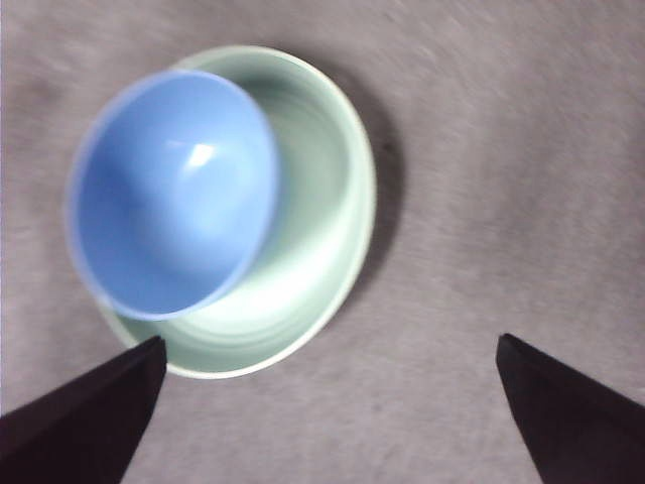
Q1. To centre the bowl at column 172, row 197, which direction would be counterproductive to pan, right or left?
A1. Right

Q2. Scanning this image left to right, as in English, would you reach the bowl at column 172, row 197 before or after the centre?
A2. Before

